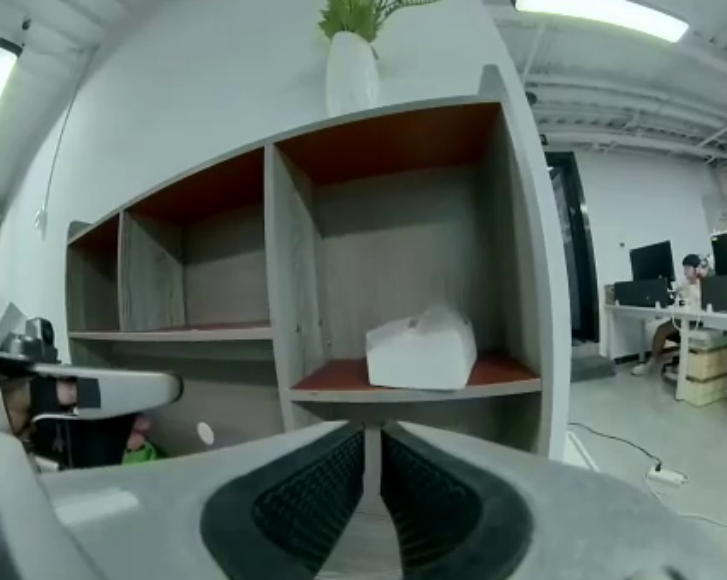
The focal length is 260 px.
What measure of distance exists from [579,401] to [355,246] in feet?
9.07

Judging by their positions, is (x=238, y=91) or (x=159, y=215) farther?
(x=238, y=91)

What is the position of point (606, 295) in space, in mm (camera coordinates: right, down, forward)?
(2919, 47, 2385)

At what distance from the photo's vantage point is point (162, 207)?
1.170 feet

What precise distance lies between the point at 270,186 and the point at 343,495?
272 mm

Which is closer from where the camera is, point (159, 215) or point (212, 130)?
point (159, 215)

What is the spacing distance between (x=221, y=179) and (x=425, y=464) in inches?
15.25

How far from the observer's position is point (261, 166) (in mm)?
303

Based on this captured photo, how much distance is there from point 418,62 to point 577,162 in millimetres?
3628

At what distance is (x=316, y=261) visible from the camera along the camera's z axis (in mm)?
351

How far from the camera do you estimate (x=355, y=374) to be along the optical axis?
11.31 inches

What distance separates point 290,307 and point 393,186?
22.3 centimetres

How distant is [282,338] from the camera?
0.821 feet

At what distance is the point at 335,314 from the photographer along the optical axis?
37.4cm

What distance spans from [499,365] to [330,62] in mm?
435

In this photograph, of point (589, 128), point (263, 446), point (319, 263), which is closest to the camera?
point (263, 446)

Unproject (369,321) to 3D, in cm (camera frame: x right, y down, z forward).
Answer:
(0.8, 4.5, 36.2)

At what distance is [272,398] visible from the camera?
15.85 inches

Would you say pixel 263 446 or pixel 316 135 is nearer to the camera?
pixel 263 446

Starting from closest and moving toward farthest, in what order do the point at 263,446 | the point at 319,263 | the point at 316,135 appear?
the point at 263,446
the point at 316,135
the point at 319,263

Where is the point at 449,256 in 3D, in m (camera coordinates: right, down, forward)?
(0.116, -0.046, 0.336)

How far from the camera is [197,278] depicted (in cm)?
44.6

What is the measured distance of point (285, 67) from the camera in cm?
40.3
